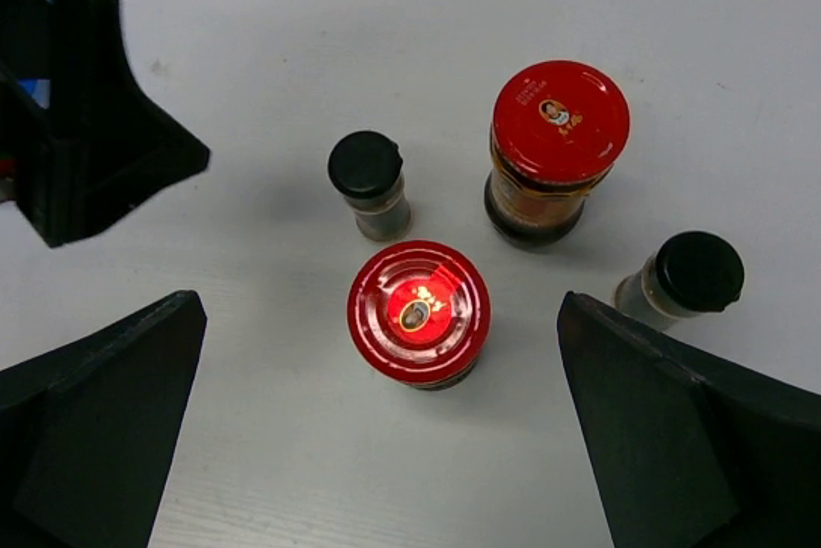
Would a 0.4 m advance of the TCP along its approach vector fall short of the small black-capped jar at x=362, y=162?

No

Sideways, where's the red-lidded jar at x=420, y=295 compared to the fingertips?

Right: 0.019 m

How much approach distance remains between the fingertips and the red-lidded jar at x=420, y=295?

0.071 m

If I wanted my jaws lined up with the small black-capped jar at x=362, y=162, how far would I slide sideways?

Left: 0.009 m

